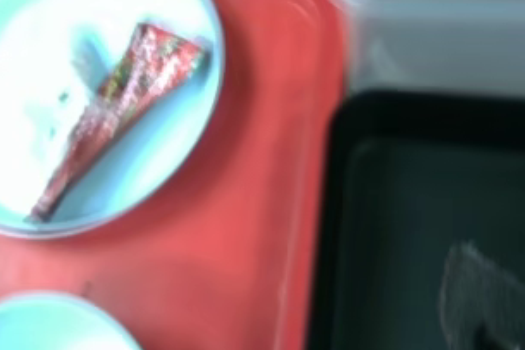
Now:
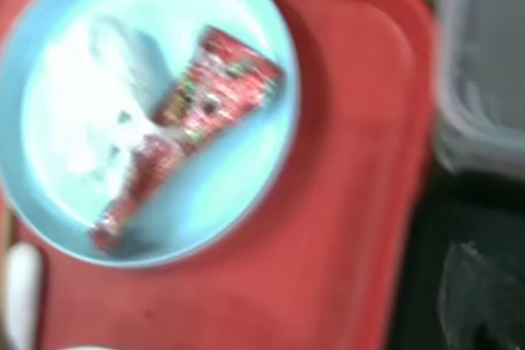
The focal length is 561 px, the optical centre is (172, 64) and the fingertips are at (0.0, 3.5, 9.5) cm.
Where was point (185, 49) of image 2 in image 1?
[124, 40]
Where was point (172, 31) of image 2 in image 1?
[113, 27]
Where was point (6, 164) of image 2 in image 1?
out of view
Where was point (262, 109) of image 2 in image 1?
[192, 81]
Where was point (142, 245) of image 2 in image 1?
[76, 216]
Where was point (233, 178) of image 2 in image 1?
[165, 145]
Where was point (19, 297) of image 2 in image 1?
out of view
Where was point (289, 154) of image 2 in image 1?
[217, 118]
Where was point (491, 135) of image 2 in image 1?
[382, 0]
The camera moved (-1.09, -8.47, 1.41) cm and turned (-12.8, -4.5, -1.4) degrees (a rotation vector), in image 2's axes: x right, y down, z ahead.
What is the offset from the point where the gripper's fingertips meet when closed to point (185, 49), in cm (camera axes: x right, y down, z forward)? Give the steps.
Match in image 1: (124, 40)
Lens distortion: small
Corrected for the turn = (124, 40) rotated by (12.8, 4.5, 1.4) degrees = (170, -89)
Shift in y = -89 − 49 = -138 px
Pixels from centre = -89 − 64 = -153 px
Depth = (focal length × move down − pixels from centre × move ahead) ÷ shift = (561 × (-8.47) − (-153) × 1.41) ÷ (-138) = (-4751.67 − (-215.73)) ÷ (-138) = -4535.94 ÷ (-138) = 32.9 cm
Right of the camera = (x − centre x) × depth ÷ focal length = (185 − 172) × 32.9 ÷ 561 = 0.8 cm
Down from the camera = (y − centre y) × depth ÷ focal length = (49 − 64) × 32.9 ÷ 561 = -0.9 cm
From the fingertips = (right, down, depth) − fingertips = (0.8, -0.9, 32.9) − (0.0, 3.5, 9.5) = (0.8, -4.4, 23.4) cm
Between the fingers? no
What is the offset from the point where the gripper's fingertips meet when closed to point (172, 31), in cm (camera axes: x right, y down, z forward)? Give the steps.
Match in image 1: (113, 27)
Lens distortion: small
Corrected for the turn = (113, 27) rotated by (12.8, 4.5, 1.4) degrees = (158, -103)
Shift in y = -103 − 31 = -134 px
Pixels from centre = -103 − 64 = -167 px
Depth = (focal length × move down − pixels from centre × move ahead) ÷ shift = (561 × (-8.47) − (-167) × 1.41) ÷ (-134) = (-4751.67 − (-235.47)) ÷ (-134) = -4516.2 ÷ (-134) = 33.7 cm
Right of the camera = (x − centre x) × depth ÷ focal length = (172 − 172) × 33.7 ÷ 561 = 0.0 cm
Down from the camera = (y − centre y) × depth ÷ focal length = (31 − 64) × 33.7 ÷ 561 = -2.0 cm
From the fingertips = (right, down, depth) − fingertips = (0.0, -2.0, 33.7) − (0.0, 3.5, 9.5) = (0.0, -5.5, 24.2) cm
Between the fingers? no
